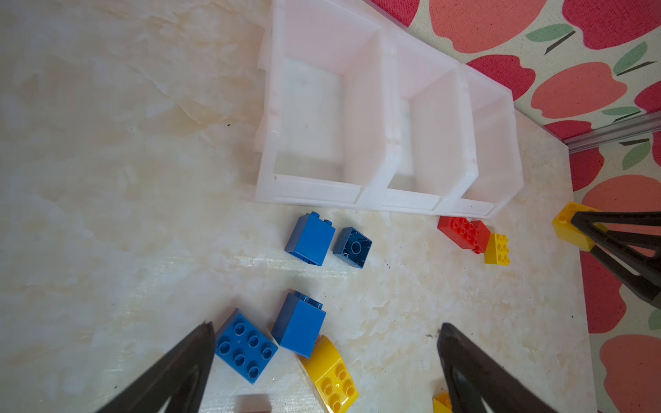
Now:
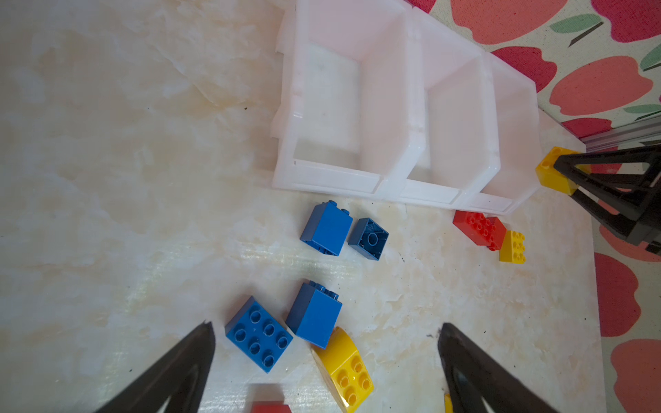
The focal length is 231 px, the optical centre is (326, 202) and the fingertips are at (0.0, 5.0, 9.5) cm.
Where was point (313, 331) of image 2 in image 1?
[296, 341]
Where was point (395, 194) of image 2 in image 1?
[376, 203]
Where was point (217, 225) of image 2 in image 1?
[201, 240]
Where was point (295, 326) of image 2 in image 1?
[279, 337]
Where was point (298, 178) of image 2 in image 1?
[280, 192]
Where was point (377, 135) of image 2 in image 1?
[358, 147]
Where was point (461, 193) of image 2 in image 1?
[442, 200]
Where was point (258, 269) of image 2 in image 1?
[243, 281]
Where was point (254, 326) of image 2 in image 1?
[238, 338]
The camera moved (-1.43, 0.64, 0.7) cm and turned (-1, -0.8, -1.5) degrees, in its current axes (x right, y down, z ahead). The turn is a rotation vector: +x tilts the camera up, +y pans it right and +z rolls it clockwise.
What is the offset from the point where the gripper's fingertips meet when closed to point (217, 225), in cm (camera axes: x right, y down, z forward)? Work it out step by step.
Match in image 1: (201, 240)
Lens distortion: small
Without the rotation = (201, 240) rotated by (1, 0.8, 1.5) degrees = (205, 232)
Shift in x = 205 − 217 = -12 px
Pixels from centre = 205 − 326 = -121 px
Depth = (focal length × move right − pixels from centre × move ahead) ÷ shift = (231 × (-1.43) − (-121) × 0.7) ÷ (-12) = (-330.33 − (-84.7)) ÷ (-12) = -245.63 ÷ (-12) = 20.5 cm
Right of the camera = (x − centre x) × depth ÷ focal length = (217 − 326) × 20.5 ÷ 231 = -9.7 cm
Down from the camera = (y − centre y) × depth ÷ focal length = (225 − 202) × 20.5 ÷ 231 = 2.0 cm
From the fingertips = (right, down, depth) − fingertips = (-9.7, 2.0, 20.5) − (0.0, 5.0, 9.5) = (-9.7, -3.0, 11.0) cm
Would the fingertips close on that exact spot? no
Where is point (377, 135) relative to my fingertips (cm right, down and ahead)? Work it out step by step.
Match in image 1: (358, 147)
Lens distortion: small
Without the rotation = (358, 147) rotated by (1, 0.8, 1.5) degrees = (363, 144)
Shift in x = 363 − 377 = -14 px
Pixels from centre = 363 − 326 = 37 px
Depth = (focal length × move right − pixels from centre × move ahead) ÷ shift = (231 × (-1.43) − 37 × 0.7) ÷ (-14) = (-330.33 − 25.9) ÷ (-14) = -356.23 ÷ (-14) = 25.4 cm
Right of the camera ≈ 5.6 cm
Down from the camera ≈ -6.9 cm
From the fingertips = (right, down, depth) − fingertips = (5.6, -6.9, 25.4) − (0.0, 5.0, 9.5) = (5.6, -11.9, 15.9) cm
Would the fingertips close on that exact spot? no
